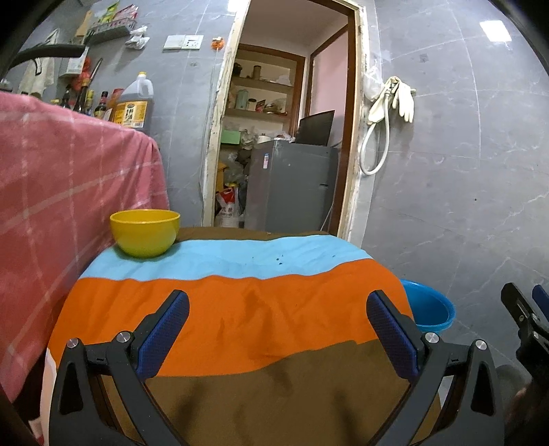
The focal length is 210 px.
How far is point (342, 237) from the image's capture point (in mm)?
1128

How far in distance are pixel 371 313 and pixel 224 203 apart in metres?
1.742

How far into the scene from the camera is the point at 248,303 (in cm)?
22.6

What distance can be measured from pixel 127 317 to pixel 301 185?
128.2cm

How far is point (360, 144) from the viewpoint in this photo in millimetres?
965

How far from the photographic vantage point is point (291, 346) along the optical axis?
0.562 feet

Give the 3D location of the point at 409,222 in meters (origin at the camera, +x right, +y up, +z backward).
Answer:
(0.603, 0.039, -0.813)

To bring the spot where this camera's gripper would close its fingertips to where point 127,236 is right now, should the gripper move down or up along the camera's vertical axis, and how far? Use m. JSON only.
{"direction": "up", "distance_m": 0.027}

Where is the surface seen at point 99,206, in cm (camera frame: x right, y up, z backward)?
(-32.4, 4.5, -28.4)

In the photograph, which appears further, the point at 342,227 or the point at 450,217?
the point at 342,227

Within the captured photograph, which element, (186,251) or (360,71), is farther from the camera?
(360,71)

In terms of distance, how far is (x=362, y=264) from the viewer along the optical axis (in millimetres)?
338

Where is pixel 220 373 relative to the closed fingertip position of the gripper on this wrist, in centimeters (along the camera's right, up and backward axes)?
(-4.6, -8.4, -1.2)

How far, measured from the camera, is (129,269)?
256 mm

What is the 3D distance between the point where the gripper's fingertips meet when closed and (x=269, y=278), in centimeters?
17.6

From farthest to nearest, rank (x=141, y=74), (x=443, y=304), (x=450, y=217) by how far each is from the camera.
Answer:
(x=450, y=217)
(x=141, y=74)
(x=443, y=304)

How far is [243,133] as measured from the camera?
1.914 m

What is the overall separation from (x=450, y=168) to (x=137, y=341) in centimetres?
95.1

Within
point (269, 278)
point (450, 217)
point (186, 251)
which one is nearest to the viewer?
point (269, 278)

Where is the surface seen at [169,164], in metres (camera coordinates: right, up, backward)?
(-0.431, 0.271, -0.747)

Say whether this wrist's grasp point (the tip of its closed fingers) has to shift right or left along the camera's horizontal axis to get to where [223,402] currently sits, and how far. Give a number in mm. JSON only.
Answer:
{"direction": "left", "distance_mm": 39}

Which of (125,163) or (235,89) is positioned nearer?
(125,163)

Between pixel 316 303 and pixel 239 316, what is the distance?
9.1cm

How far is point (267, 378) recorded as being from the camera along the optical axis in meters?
0.143

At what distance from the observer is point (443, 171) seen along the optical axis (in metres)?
0.621

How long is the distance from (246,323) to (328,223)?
1306mm

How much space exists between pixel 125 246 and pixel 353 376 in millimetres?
357
